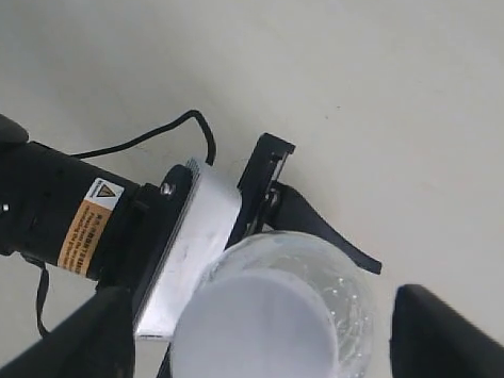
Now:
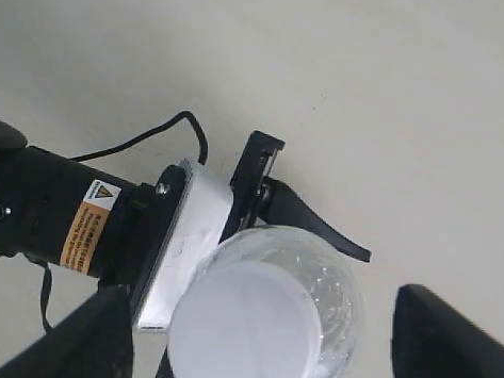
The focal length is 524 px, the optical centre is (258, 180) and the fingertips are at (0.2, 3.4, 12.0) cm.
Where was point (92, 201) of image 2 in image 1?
[93, 200]
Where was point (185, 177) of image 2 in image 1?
[192, 178]
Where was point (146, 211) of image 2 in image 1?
[149, 212]
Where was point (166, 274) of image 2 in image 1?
[169, 278]
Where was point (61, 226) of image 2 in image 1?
[60, 225]
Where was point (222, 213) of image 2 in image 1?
[229, 217]
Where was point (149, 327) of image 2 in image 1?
[148, 335]
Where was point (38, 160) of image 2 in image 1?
[39, 155]
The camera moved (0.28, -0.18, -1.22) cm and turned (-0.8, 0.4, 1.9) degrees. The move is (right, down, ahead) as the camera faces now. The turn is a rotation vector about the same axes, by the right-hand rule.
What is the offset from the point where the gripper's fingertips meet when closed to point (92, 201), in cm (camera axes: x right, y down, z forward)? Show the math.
Match in image 1: (93, 200)
Lens distortion: small
Corrected for the turn = (93, 200) rotated by (0.8, -0.4, -1.9) degrees = (90, 198)
Parallax in y = 198 - 201 = -3 px, too small to triangulate
Depth by eye ≈ 26.9 cm
Right of the camera = (x - centre x) × depth / focal length = (92 - 258) × 26.9 / 524 = -8.5 cm
Down from the camera = (y - centre y) × depth / focal length = (201 - 180) × 26.9 / 524 = 1.1 cm
Offset = (right, down, depth) - fingertips = (-8.5, 1.1, 26.9) - (0.2, 3.4, 12.0) = (-8.7, -2.3, 14.9) cm
Between the fingers? no
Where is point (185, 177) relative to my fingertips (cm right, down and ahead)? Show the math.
Match in image 1: (192, 178)
Lens distortion: small
Corrected for the turn = (192, 178) rotated by (0.8, -0.4, -1.9) degrees = (188, 173)
Parallax in y = 173 - 177 = -4 px, too small to triangulate
Depth by eye ≈ 22.4 cm
Right of the camera = (x - centre x) × depth / focal length = (185 - 258) × 22.4 / 524 = -3.1 cm
Down from the camera = (y - centre y) × depth / focal length = (177 - 180) × 22.4 / 524 = -0.1 cm
Offset = (right, down, depth) - fingertips = (-3.1, -0.1, 22.4) - (0.2, 3.4, 12.0) = (-3.3, -3.5, 10.4) cm
Between the fingers? no
